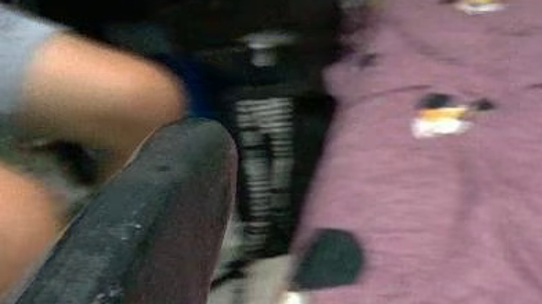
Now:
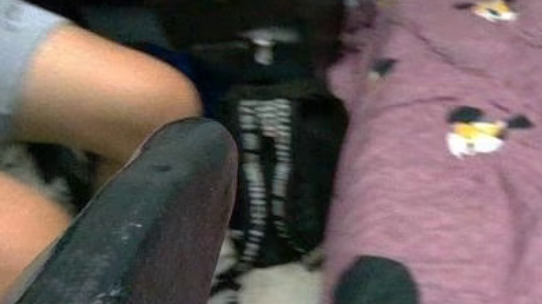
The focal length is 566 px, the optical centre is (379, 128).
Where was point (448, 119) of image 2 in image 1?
[417, 105]
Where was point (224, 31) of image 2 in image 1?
[223, 37]
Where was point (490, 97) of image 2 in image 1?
[459, 83]
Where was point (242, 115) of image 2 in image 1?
[239, 114]
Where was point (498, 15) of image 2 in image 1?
[479, 8]
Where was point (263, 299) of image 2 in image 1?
[266, 286]
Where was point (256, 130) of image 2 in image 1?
[253, 128]
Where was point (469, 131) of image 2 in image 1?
[434, 116]
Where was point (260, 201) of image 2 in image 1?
[260, 194]
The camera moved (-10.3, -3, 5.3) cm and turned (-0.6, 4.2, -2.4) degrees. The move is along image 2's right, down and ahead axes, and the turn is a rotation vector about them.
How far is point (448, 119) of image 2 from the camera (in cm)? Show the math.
Match in image 1: (417, 105)
Lens distortion: small
With the camera's turn undone = (417, 105) rotated by (0.6, -4.2, 2.4) degrees = (377, 100)
Disparity in x = 377 - 448 = -71 px
Pixels from centre = 377 - 379 = -2 px
Depth = (focal length * move right - pixels from centre * move ahead) / disparity = (566 * (-10.3) - (-2) * 5.3) / (-71) = (-5829.8 - (-10.6)) / (-71) = -5819.2 / (-71) = 82.0 cm
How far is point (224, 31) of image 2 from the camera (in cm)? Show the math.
Match in image 1: (223, 37)
Lens distortion: small
With the camera's turn undone = (223, 37) rotated by (0.6, -4.2, 2.4) degrees = (181, 21)
Disparity in x = 181 - 224 = -43 px
Pixels from centre = 181 - 379 = -198 px
Depth = (focal length * move right - pixels from centre * move ahead) / disparity = (566 * (-10.3) - (-198) * 5.3) / (-43) = (-5829.8 - (-1049.4)) / (-43) = -4780.4 / (-43) = 111.2 cm
